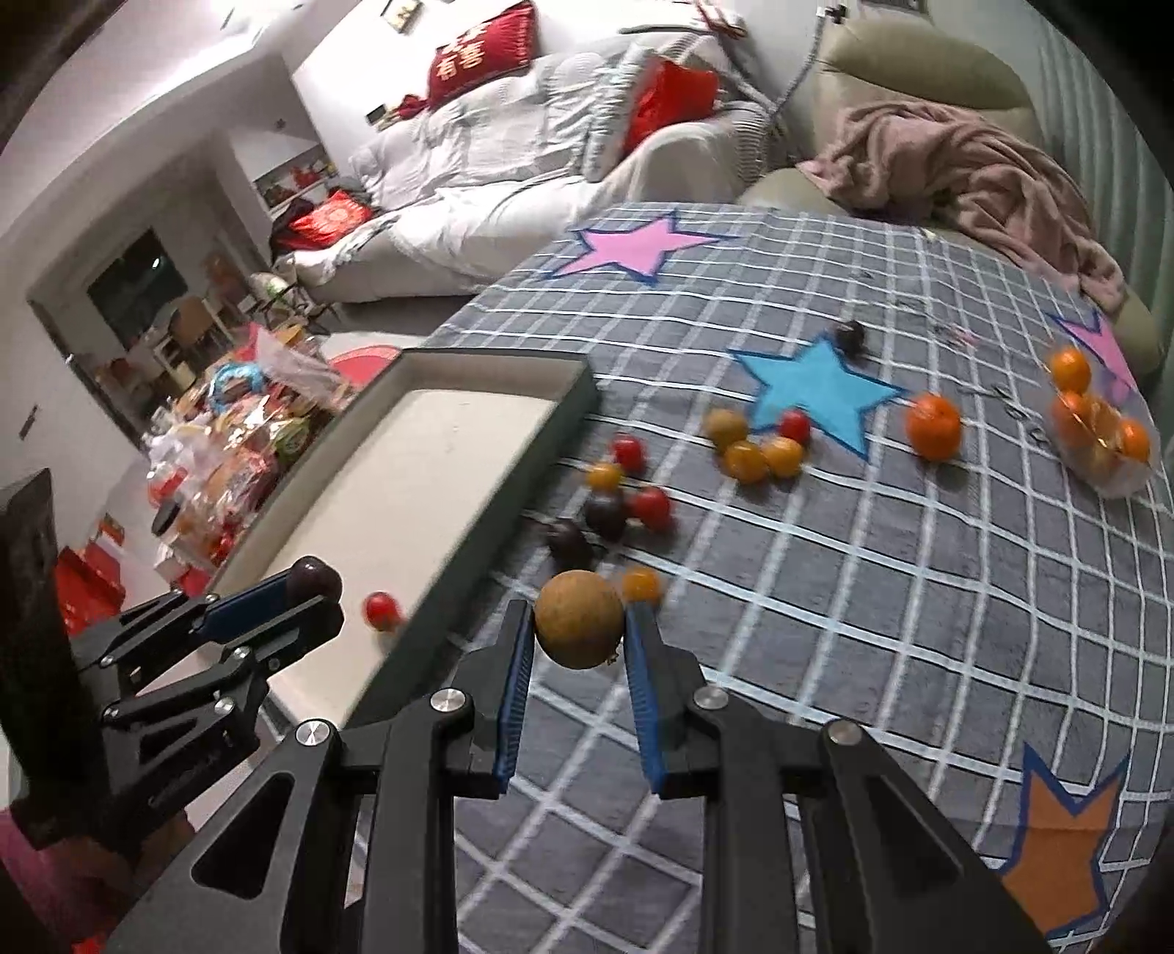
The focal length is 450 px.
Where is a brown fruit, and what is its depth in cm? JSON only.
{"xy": [577, 607], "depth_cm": 11.2}
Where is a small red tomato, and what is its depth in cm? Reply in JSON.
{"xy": [792, 425], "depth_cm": 23.5}
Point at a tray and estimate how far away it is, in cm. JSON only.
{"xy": [409, 494], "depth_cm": 30.9}
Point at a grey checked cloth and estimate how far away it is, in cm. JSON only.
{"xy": [923, 564], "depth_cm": 17.6}
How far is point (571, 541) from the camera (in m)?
0.228
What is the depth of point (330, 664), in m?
0.239
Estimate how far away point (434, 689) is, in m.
0.216
